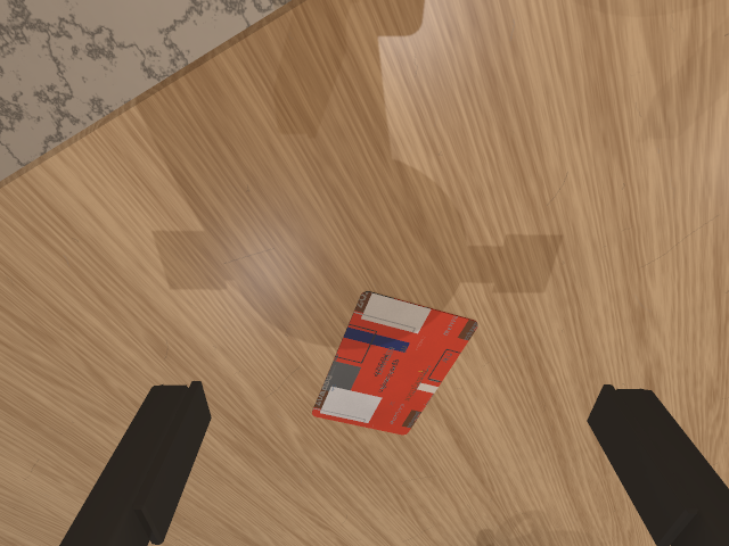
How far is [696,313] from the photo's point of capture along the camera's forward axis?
17.4 cm

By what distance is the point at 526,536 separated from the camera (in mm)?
288

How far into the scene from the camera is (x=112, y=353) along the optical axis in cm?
18.7

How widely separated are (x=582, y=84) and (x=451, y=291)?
8.4 centimetres

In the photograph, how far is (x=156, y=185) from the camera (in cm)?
14.1

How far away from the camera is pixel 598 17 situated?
114mm

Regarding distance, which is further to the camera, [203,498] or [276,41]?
[203,498]

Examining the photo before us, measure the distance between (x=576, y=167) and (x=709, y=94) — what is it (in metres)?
0.041

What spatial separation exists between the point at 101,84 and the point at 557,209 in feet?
3.857

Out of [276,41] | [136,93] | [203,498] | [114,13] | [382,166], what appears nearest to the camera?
[276,41]

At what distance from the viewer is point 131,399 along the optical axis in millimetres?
205

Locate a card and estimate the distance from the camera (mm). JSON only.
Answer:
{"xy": [391, 363], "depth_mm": 189}

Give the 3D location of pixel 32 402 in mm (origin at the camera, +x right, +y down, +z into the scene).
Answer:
(-170, 66, 206)

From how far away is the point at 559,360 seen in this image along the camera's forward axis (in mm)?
189

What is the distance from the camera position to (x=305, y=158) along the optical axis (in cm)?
13.6

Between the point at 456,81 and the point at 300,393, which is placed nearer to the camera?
the point at 456,81

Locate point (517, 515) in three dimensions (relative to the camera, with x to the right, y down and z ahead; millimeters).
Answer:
(103, 164, 272)

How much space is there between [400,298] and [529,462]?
146mm
